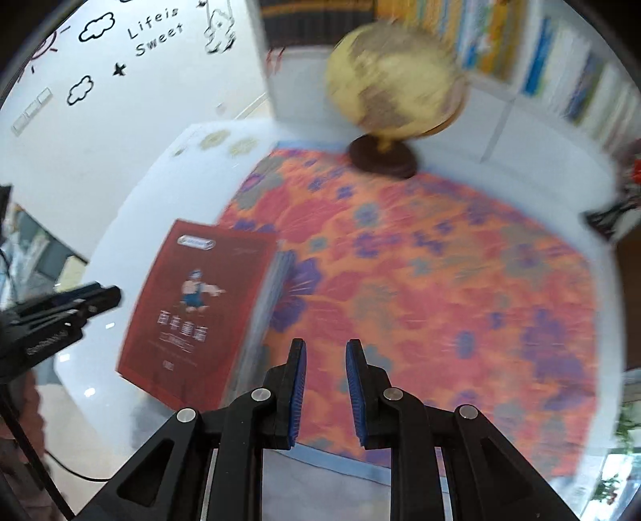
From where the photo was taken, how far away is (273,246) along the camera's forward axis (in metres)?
0.266

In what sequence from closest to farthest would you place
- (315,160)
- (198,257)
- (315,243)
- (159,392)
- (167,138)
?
(159,392)
(198,257)
(315,243)
(315,160)
(167,138)

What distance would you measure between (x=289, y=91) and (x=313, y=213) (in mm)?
329

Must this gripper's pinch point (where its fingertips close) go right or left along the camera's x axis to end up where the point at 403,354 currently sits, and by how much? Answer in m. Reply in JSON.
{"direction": "right", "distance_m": 0.091}

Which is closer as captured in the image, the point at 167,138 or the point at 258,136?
the point at 258,136

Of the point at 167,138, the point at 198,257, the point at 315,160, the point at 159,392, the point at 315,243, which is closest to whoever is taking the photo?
the point at 159,392

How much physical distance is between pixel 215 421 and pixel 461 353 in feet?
0.931

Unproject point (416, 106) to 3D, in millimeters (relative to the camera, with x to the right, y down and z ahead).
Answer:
(113, -214, 228)

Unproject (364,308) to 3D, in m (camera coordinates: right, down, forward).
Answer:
(0.049, 0.031, 0.292)

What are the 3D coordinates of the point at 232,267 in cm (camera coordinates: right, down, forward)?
(-10.0, -1.7, 26.1)

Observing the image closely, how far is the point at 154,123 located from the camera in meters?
0.981

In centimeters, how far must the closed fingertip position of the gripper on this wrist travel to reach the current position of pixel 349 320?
16.1

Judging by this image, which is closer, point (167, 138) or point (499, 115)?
point (499, 115)

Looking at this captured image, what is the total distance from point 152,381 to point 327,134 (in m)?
0.525

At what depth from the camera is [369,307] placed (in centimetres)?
29.1

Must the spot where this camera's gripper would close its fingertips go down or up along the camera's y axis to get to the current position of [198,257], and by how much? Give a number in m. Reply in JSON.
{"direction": "up", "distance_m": 0.067}

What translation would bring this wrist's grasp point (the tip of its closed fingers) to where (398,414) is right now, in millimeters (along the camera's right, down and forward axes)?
(23, 5, -61)

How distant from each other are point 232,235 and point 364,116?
22.9cm

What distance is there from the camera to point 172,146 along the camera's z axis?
517mm

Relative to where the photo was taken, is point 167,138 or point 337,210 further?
point 167,138

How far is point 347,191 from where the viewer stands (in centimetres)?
35.8

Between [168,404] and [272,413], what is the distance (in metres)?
0.217

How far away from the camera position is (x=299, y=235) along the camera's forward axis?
1.109ft

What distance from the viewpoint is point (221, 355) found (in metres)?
0.223

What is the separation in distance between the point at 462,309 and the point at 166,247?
15.56 inches

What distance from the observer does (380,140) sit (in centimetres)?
39.9

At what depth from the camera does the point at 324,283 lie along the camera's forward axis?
307 mm
